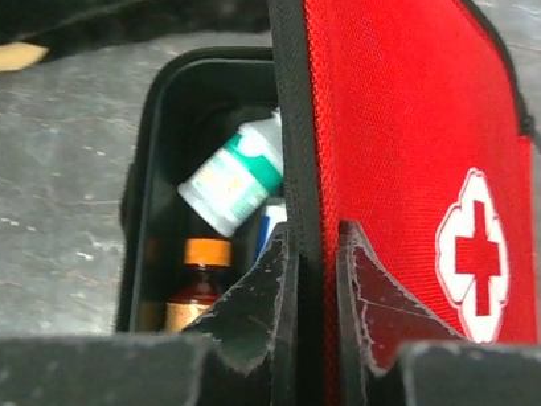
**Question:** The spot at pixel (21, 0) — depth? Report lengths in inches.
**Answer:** Roughly 14.6in.

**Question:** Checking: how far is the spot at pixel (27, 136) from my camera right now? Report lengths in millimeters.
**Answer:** Roughly 439mm.

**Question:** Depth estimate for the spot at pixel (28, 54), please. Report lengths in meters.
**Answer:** Roughly 0.425m.

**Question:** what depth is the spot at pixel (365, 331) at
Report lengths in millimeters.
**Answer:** Roughly 80mm.

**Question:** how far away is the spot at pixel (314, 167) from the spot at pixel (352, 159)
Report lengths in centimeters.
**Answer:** Roughly 2.6cm.

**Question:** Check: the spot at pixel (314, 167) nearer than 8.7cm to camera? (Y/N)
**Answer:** N.

